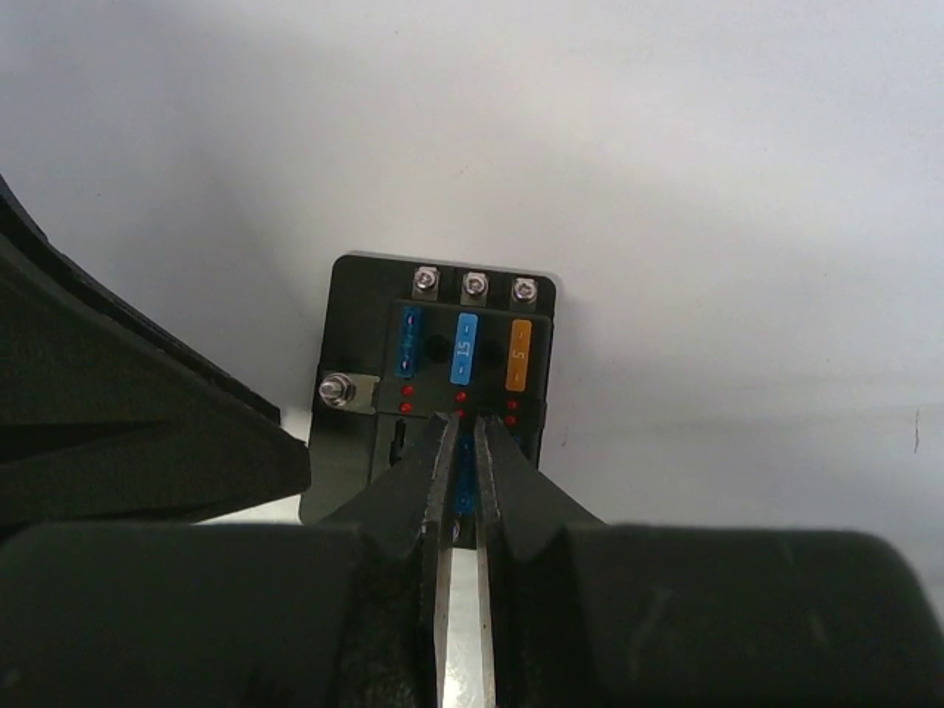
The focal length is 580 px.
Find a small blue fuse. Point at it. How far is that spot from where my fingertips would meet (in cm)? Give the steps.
Where the fingertips would meet: pixel (454, 428), depth: about 14.9 cm
Small blue fuse: pixel (463, 354), depth: about 15.4 cm
Ahead = object depth - fingertip depth = 15.4 - 14.9 = 0.5 cm
Right of the fingertips: about 0.2 cm
Down from the fingertips: about -1.9 cm
Distance = sqrt(ahead^2 + right^2 + down^2) = sqrt(0.5^2 + 0.2^2 + (-1.9)^2) = 2.0 cm
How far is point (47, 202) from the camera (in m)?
0.19
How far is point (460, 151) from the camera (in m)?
0.19
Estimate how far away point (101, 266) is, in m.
0.19
